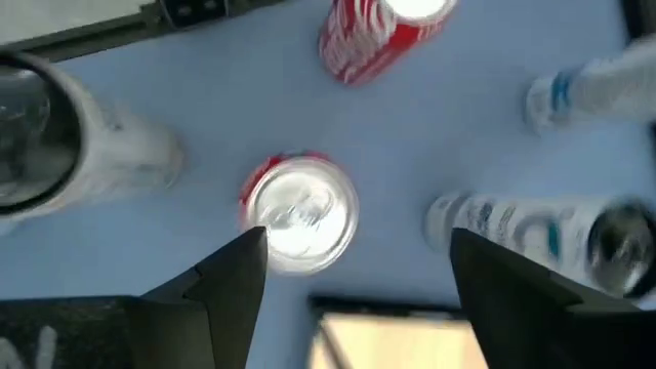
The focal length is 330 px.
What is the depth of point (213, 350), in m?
0.064
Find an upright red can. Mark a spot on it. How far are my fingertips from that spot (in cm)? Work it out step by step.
Where the fingertips would meet: pixel (365, 243), depth ≈ 10.9 cm
Upright red can: pixel (298, 214), depth ≈ 15.3 cm
Forward = object depth - fingertip depth = 15.3 - 10.9 = 4.4 cm
Right of the fingertips ≈ -2.6 cm
Down from the fingertips ≈ -0.6 cm
Distance = √(forward² + right² + down²) = √(4.4² + (-2.6)² + (-0.6)²) = 5.1 cm
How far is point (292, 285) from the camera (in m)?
0.278
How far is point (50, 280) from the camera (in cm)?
23.1
